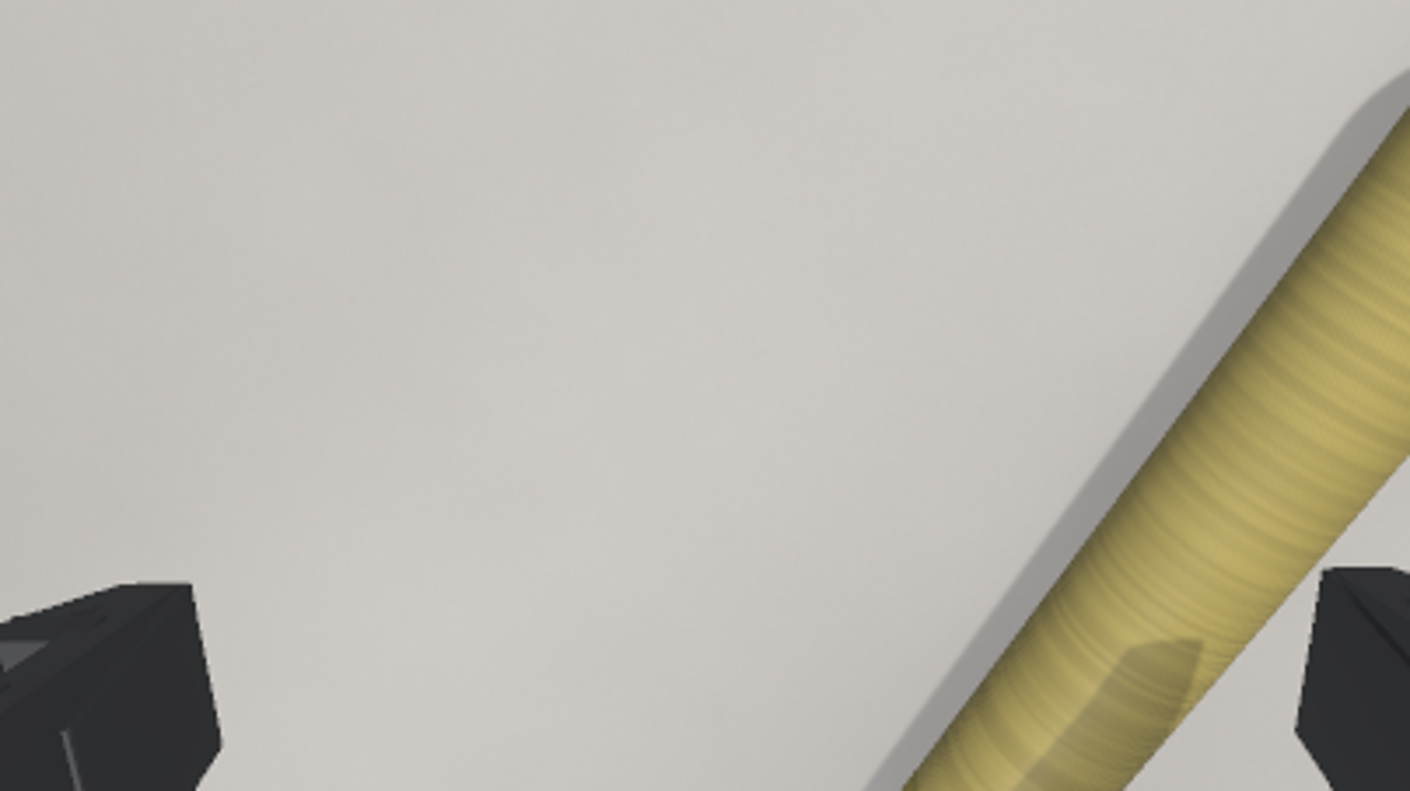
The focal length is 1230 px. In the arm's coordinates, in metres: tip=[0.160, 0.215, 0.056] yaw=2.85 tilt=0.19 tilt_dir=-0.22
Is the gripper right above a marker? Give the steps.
Marker: pixel (1320, 400)
Going straight down, the gripper lands at: (823, 449)
Error right in the image ~ 0.045 m
Error up in the image ~ 0.016 m
Image right, in the arm's axes = (cos(yaw), sin(yaw)) = (cos(2.85), sin(2.85)) = (-0.958, 0.287)
Image up, in the arm's axes = (-sin(yaw), cos(yaw)) = (-0.287, -0.958)
Move = error right * image right + error up * image up = 0.045 * (-0.958, 0.287) + 0.016 * (-0.287, -0.958) = (-0.048, -0.002) m
Target = tip + move = (0.160, 0.215) + (-0.048, -0.002) = (0.112, 0.213) m
Distance to move = sqrt((-0.048)**2 + (-0.002)**2) = 0.048 m
Lined up (within 0.02 m)? 0.048 >= 0.02, so no
